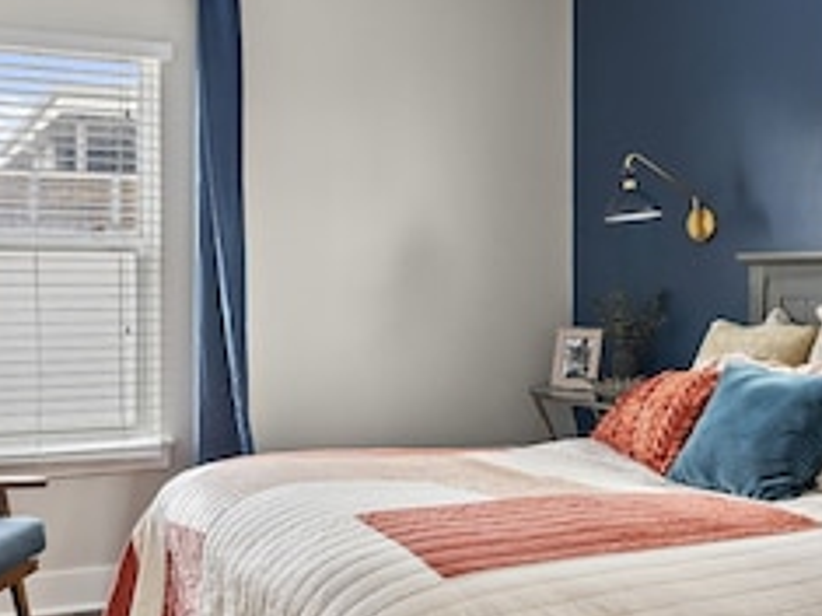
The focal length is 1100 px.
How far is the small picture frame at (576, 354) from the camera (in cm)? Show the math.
Edge pixels: (576, 326), (576, 390)
Physical size ≈ 27.3 cm
Size in the image = 390 − 326 = 64 px
Depth = focal length × physical size / size in the image = 1100 × 27.3 / 64 = 469.2 cm
